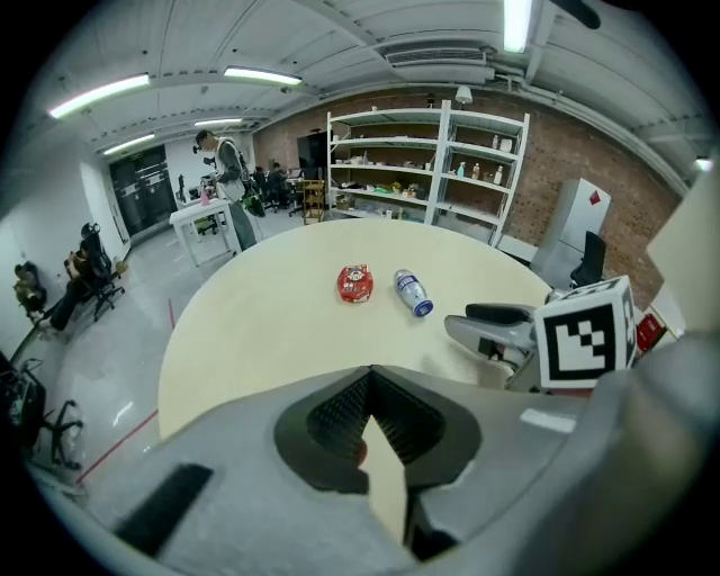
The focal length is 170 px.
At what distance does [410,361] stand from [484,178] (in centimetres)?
251.9

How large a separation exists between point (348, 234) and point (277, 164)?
4.386 meters

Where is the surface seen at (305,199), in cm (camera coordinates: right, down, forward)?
(-103.0, -145.3, 263.3)

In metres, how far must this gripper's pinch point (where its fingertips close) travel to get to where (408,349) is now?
0.150

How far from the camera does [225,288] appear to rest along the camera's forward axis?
0.323 m

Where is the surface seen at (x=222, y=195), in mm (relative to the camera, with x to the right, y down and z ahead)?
(-1559, -974, 1394)

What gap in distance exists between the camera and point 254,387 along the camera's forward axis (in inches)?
6.96

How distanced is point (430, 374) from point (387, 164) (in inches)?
117.50

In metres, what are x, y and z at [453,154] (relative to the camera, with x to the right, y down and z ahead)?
(1.353, -2.011, 2.073)

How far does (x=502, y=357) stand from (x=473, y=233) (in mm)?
3073

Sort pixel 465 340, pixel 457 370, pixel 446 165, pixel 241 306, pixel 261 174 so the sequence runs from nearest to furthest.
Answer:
pixel 465 340 < pixel 457 370 < pixel 241 306 < pixel 446 165 < pixel 261 174

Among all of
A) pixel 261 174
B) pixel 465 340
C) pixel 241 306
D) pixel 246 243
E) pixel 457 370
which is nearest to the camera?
pixel 465 340

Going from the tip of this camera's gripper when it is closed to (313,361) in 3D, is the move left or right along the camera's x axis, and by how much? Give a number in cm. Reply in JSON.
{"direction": "left", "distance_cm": 8.1}

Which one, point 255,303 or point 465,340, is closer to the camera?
point 465,340

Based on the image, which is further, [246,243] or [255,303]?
[246,243]

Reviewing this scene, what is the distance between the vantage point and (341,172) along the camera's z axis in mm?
3297

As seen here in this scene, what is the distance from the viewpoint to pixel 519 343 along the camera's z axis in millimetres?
118

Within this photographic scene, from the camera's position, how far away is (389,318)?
289 millimetres

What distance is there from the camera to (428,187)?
2558 mm

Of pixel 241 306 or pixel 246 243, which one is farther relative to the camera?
pixel 246 243

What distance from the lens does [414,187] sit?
2.378 meters

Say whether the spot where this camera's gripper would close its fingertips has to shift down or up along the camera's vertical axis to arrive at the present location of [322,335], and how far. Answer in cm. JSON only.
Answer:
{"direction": "down", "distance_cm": 2.6}

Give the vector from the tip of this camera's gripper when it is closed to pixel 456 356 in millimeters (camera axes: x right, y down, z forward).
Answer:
(130, 56, 122)

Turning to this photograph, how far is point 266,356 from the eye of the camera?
0.216 metres

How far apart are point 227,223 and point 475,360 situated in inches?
80.51

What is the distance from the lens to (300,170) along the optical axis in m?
3.622

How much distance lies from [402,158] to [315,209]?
1.911m
